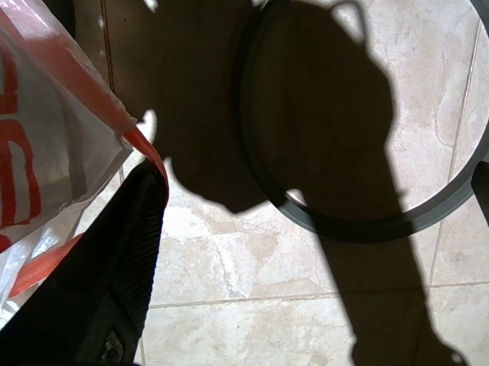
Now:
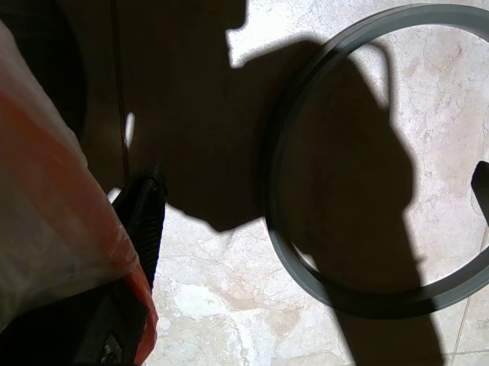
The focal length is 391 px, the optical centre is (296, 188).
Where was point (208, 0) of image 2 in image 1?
out of view
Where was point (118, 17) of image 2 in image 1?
out of view
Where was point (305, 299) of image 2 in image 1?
[282, 224]
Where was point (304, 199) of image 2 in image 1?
[276, 125]
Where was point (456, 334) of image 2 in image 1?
[430, 266]
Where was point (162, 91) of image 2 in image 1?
[141, 18]
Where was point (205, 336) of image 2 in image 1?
[189, 258]
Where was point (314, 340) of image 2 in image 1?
[292, 266]
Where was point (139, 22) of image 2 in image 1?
out of view
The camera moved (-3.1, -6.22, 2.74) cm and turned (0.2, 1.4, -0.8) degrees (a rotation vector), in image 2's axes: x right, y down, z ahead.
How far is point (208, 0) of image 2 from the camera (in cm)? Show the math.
In image 1: out of view, so can't triangulate
Estimated depth ≈ 24.2 cm
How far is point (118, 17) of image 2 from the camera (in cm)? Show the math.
In image 1: out of view, so can't triangulate
Estimated depth ≈ 23.6 cm
